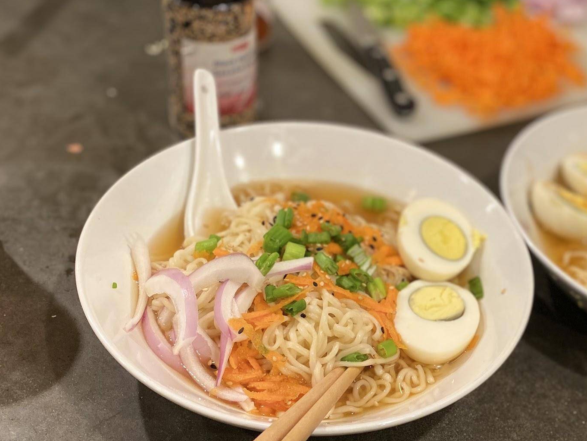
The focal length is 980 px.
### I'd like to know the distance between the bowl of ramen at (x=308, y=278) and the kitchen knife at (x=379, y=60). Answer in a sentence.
They're about 27.4 cm apart.

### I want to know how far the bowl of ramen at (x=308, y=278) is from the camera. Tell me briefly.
49.7 cm, roughly.

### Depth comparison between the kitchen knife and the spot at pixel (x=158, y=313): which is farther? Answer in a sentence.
That would be the kitchen knife.

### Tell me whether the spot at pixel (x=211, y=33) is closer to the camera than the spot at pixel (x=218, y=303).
no

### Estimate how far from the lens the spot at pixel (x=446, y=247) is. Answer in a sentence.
It's 53.7 cm away.

